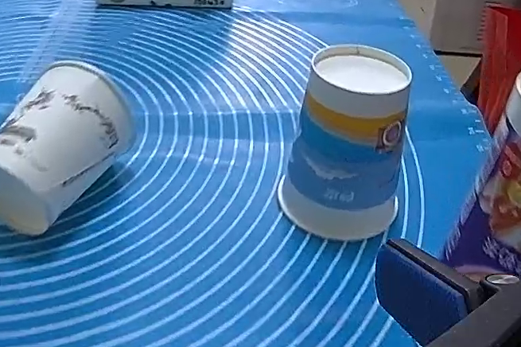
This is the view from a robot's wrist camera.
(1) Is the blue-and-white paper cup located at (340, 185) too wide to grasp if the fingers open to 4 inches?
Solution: No.
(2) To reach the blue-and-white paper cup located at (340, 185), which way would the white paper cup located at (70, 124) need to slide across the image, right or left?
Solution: Right.
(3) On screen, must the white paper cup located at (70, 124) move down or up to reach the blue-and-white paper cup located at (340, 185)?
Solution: Down.
